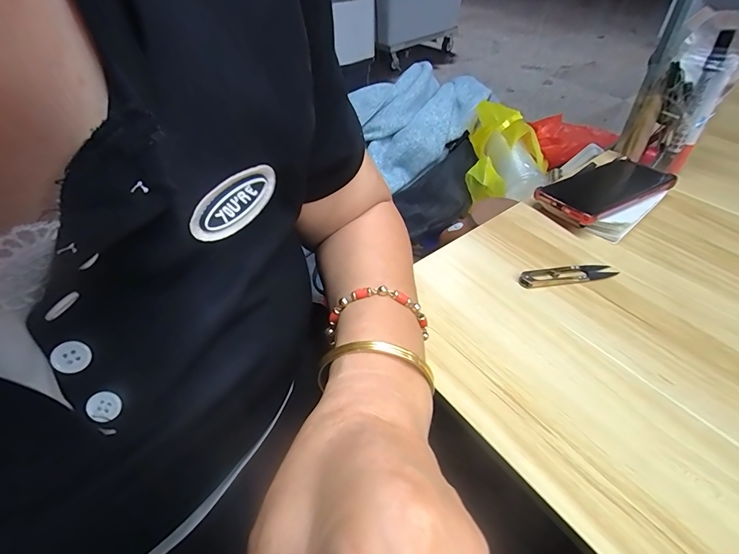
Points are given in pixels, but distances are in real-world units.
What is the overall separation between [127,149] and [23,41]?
4.1cm

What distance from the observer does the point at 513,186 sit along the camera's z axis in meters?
0.61

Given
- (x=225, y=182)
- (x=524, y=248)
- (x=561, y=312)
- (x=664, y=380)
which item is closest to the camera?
(x=225, y=182)

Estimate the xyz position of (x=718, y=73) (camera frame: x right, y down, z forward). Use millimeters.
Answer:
(396, -231, 417)

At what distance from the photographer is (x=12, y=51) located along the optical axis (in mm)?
112

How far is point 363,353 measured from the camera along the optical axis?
174mm

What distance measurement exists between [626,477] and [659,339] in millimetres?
137

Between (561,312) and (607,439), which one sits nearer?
(607,439)

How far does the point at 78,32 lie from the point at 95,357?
118mm

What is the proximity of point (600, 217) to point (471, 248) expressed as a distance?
15.0 centimetres

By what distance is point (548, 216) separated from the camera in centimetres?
45.0

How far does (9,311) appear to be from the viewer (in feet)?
0.41

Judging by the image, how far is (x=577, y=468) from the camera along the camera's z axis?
254mm

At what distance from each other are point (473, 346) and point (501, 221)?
192mm

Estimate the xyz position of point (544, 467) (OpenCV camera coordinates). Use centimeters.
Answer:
(12.2, 13.3, 25.6)

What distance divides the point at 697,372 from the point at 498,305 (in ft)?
0.53

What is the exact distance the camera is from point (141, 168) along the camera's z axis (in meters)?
0.12

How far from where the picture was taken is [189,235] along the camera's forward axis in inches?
5.72

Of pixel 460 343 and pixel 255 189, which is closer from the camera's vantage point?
pixel 255 189

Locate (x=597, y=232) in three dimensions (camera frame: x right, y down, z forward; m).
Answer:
(0.260, -0.051, 0.418)

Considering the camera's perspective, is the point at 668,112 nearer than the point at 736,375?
No

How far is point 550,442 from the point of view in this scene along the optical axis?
0.875 feet

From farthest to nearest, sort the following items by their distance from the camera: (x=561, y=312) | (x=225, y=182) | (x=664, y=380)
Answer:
(x=561, y=312) → (x=664, y=380) → (x=225, y=182)
